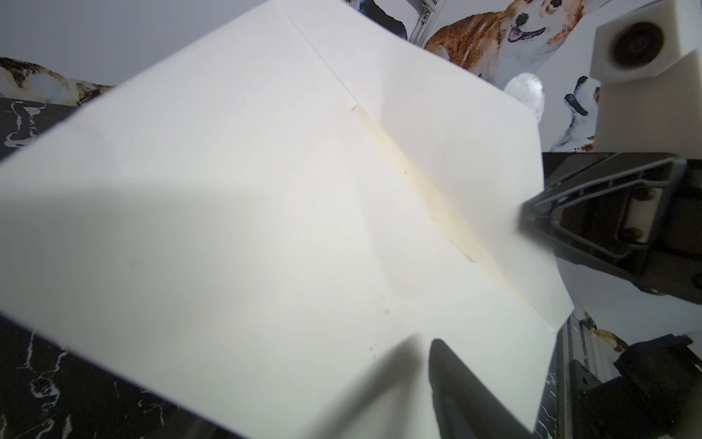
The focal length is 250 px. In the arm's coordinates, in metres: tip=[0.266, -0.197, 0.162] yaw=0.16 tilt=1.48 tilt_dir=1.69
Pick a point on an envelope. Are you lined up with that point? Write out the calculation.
Envelope: pixel (259, 221)
Spot straight below the gripper: (344, 352)
Gap right in the image ~ -0.045 m
Gap up in the image ~ 0.003 m
Image right, in the arm's axes = (cos(yaw), sin(yaw)) = (cos(0.16), sin(0.16)) = (0.987, 0.159)
Image up, in the arm's axes = (-sin(yaw), cos(yaw)) = (-0.159, 0.987)
Move = gap right * image right + gap up * image up = -0.045 * (0.987, 0.159) + 0.003 * (-0.159, 0.987) = (-0.045, -0.004) m
Goal = tip + move = (0.266, -0.197) + (-0.045, -0.004) = (0.221, -0.201) m
Length of the move = sqrt((-0.045)**2 + (-0.004)**2) = 0.045 m
Lined up (within 0.02 m)? 0.045 >= 0.02, so no
